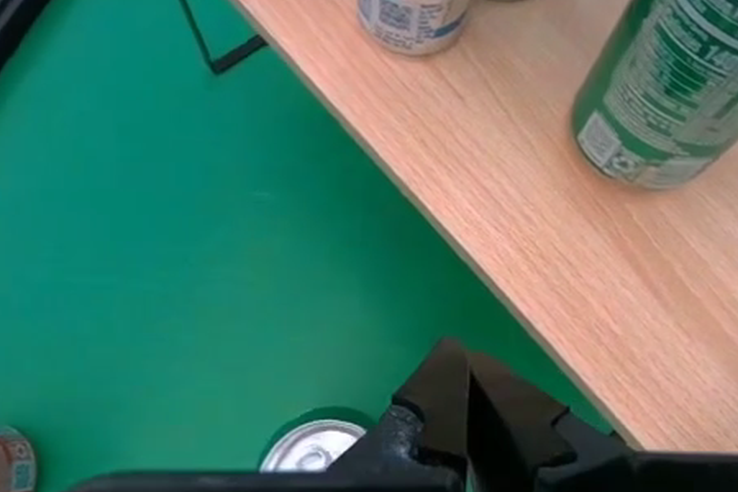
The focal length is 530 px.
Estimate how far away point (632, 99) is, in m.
0.192
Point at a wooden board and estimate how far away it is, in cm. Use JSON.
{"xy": [702, 296], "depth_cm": 22.9}
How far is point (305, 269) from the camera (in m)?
0.367
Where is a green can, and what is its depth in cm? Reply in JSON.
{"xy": [720, 43], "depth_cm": 15.4}
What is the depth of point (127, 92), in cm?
39.3
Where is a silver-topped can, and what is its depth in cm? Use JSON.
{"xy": [410, 9], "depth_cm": 22.2}
